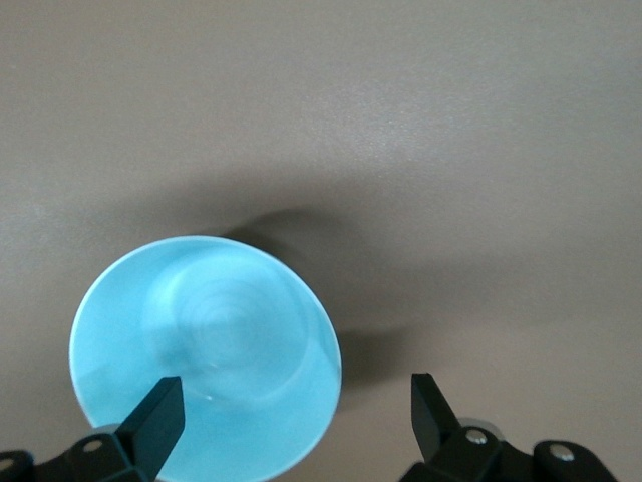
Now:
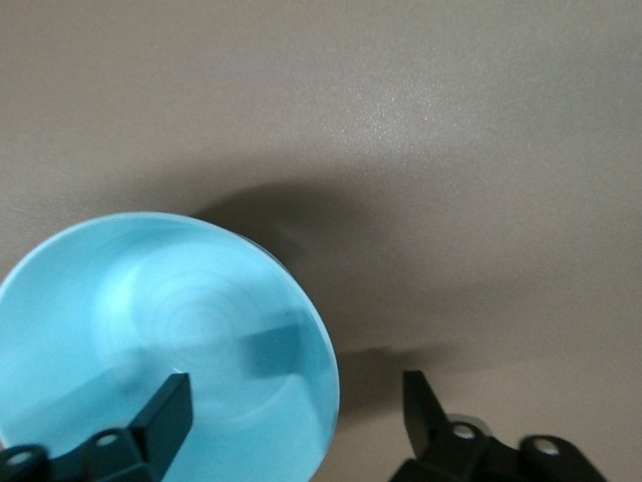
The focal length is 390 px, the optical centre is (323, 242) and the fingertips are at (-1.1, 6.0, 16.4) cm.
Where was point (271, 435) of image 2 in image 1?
[285, 411]
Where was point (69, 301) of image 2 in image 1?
[129, 303]
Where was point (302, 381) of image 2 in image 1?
[311, 366]
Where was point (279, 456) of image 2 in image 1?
[293, 425]
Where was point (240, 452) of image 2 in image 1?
[259, 426]
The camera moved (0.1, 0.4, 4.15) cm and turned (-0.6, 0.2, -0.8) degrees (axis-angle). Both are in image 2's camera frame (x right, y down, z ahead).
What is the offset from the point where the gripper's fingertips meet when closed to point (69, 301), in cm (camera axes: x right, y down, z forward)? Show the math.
Match in image 1: (129, 303)
Lens distortion: small
Corrected for the turn = (129, 303) rotated by (0.6, -0.2, 0.8) degrees = (127, 296)
Shift in x = 127 - 69 = 58 px
Pixels from centre = 127 - 323 = -196 px
Depth = (focal length × move right - pixels from centre × move ahead) / shift = (390 × 0.1 - (-196) × 4.15) / 58 = (39 - (-813.4)) / 58 = 852.4 / 58 = 14.7 cm
Right of the camera = (x - centre x) × depth / focal length = (69 - 323) × 14.7 / 390 = -9.6 cm
Down from the camera = (y - centre y) × depth / focal length = (301 - 242) × 14.7 / 390 = 2.2 cm
Offset = (right, down, depth) - fingertips = (-9.6, 2.2, 14.7) - (-1.1, 6.0, 16.4) = (-8.5, -3.8, -1.7) cm
Between the fingers? no
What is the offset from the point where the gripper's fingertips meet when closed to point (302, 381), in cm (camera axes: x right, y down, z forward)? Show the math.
Match in image 1: (311, 366)
Lens distortion: small
Corrected for the turn = (311, 366) rotated by (0.6, -0.2, 0.8) degrees = (308, 361)
Shift in y = 361 - 381 = -20 px
Pixels from centre = 361 - 242 = 119 px
Depth = (focal length × move down - pixels from centre × move ahead) / shift = (390 × 0.4 - 119 × 4.15) / (-20) = (156 - 493.85) / (-20) = -337.85 / (-20) = 16.9 cm
Right of the camera = (x - centre x) × depth / focal length = (302 - 323) × 16.9 / 390 = -0.9 cm
Down from the camera = (y - centre y) × depth / focal length = (381 - 242) × 16.9 / 390 = 6.0 cm
Offset = (right, down, depth) - fingertips = (-0.9, 6.0, 16.9) - (-1.1, 6.0, 16.4) = (0.2, 0.0, 0.5) cm
Between the fingers? maybe
